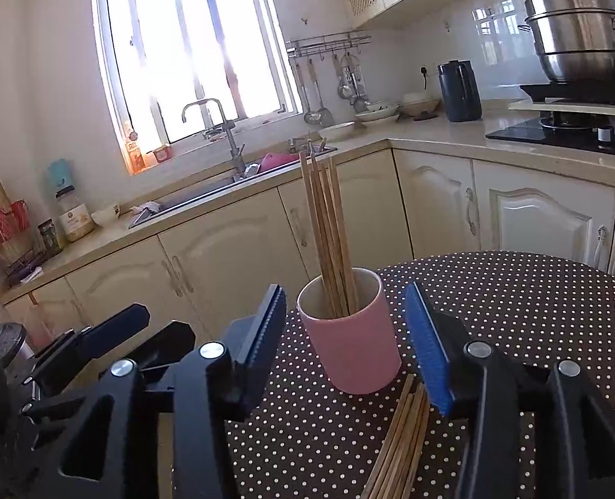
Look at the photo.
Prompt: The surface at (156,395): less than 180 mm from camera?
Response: yes

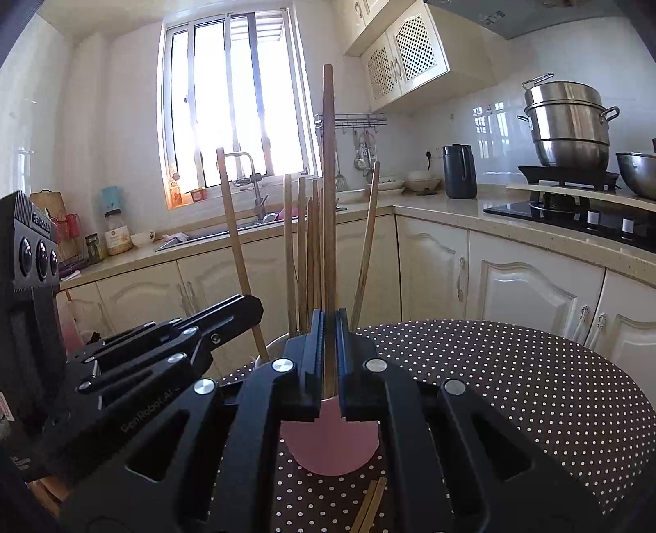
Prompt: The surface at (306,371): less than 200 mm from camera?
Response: yes

